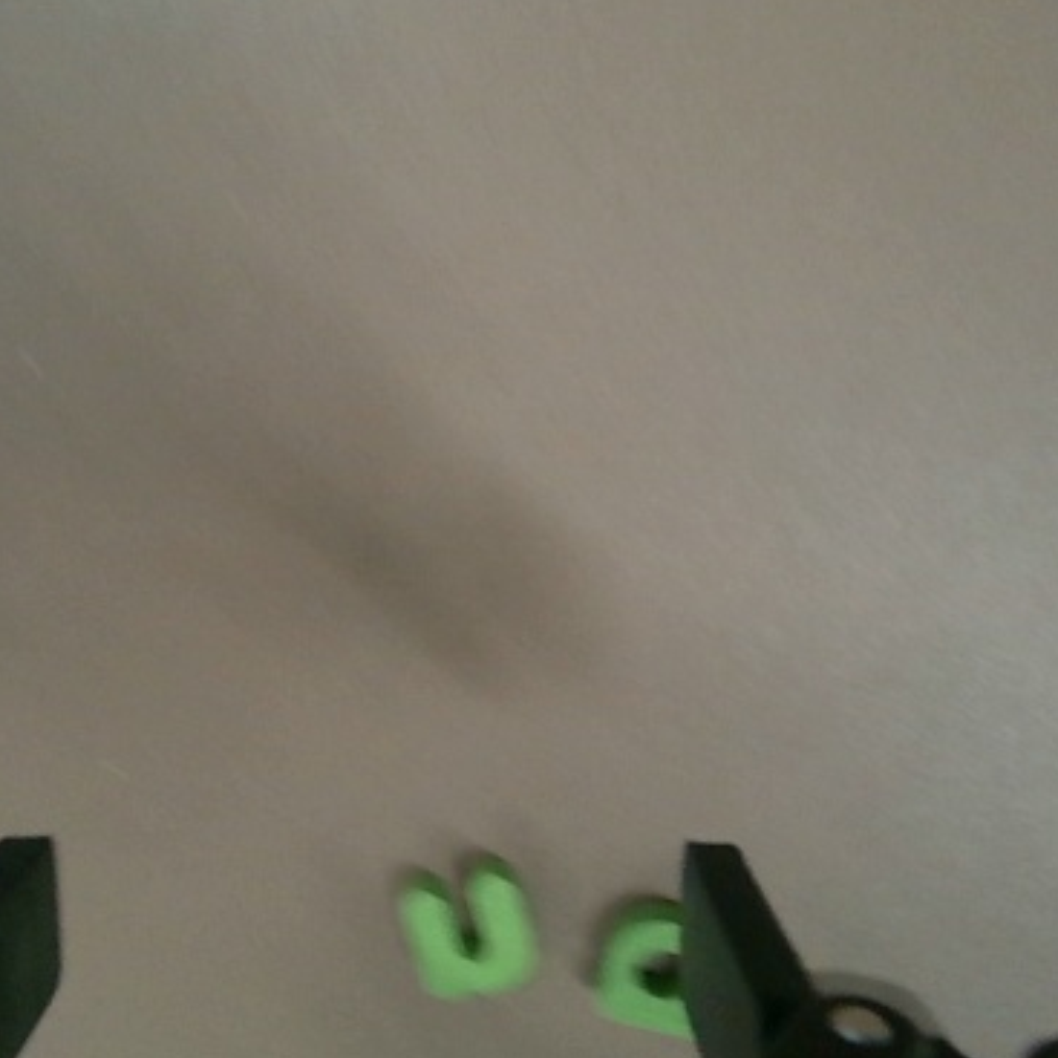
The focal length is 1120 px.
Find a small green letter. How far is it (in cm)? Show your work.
Position in the image: (482, 952)
Opposite edges: (411, 943), (532, 916)
Apparent size = sqrt((532 - 411)^2 + (943 - 916)^2) = 124 px
Real size: about 2.5 cm
Distance from the camera = focal length * real size / apparent size = 1120 * 2.5 / 124 = 22.6 cm
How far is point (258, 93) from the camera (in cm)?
20.7
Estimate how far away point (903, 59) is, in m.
0.200
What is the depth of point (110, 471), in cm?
22.0
